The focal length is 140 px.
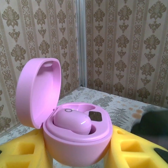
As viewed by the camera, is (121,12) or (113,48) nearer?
(121,12)

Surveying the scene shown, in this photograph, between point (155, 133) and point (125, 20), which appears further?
point (125, 20)

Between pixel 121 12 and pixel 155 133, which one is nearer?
pixel 155 133

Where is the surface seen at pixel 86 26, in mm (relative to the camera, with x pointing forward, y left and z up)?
(822, -15, 345)

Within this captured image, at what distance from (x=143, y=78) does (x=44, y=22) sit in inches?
22.60

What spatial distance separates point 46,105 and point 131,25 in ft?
2.35

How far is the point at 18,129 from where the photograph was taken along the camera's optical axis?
1.811 ft

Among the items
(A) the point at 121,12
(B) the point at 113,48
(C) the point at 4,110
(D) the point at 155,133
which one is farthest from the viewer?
(B) the point at 113,48

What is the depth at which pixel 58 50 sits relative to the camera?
73.9 centimetres

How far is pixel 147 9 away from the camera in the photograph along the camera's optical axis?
0.63m

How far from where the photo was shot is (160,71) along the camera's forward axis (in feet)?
2.25

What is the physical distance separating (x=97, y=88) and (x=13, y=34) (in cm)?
61.0

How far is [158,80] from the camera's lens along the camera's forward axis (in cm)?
70.6

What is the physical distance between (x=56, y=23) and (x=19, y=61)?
0.28 m

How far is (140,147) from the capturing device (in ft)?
0.21

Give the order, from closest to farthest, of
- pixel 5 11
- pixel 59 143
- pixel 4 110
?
pixel 59 143 < pixel 5 11 < pixel 4 110

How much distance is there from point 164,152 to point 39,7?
0.68 metres

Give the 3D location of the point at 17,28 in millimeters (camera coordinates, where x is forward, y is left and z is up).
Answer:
(524, 265, 223)

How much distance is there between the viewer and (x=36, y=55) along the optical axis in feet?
2.06

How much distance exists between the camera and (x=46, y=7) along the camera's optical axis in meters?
0.61

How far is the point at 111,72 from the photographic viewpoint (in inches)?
33.08

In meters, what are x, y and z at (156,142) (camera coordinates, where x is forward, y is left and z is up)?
(0.163, -0.084, -0.068)

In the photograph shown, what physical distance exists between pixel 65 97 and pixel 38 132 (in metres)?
0.72
